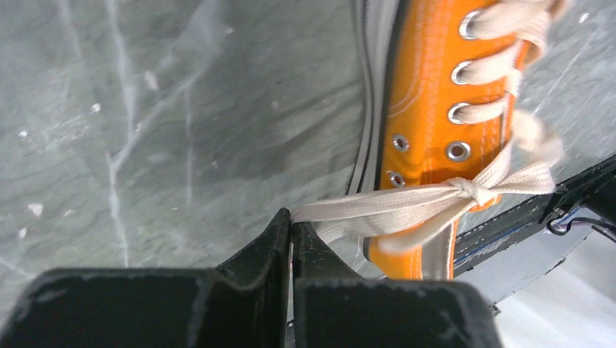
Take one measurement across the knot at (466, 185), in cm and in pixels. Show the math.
True size ~ 1.7 cm
Edges: (453, 177), (489, 200)
Apparent size = sqrt((489 - 453)**2 + (200 - 177)**2) = 43 px
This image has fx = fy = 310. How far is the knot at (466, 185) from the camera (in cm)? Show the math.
Distance from the camera = focal length * true size / apparent size = 310 * 1.7 / 43 = 12.3 cm
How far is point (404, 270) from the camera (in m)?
0.152
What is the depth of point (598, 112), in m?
0.302
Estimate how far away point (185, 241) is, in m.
0.164
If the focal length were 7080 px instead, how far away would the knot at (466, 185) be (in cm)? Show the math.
Distance from the camera = focal length * true size / apparent size = 7080 * 1.7 / 43 = 279.9 cm
